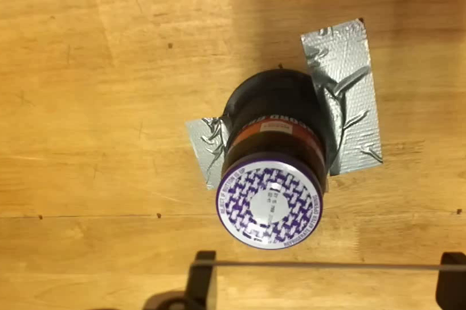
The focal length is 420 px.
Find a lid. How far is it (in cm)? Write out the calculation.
Pixel: (269, 194)
Endpoints: (216, 201), (321, 201)
Size in the image = 321 - 216 = 105 px
Actual size: about 6.5 cm
Distance from the camera = focal length * actual size / size in the image = 420 * 6.5 / 105 = 26.0 cm
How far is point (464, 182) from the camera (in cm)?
38.1
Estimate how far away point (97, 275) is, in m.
0.494
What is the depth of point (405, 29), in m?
0.322
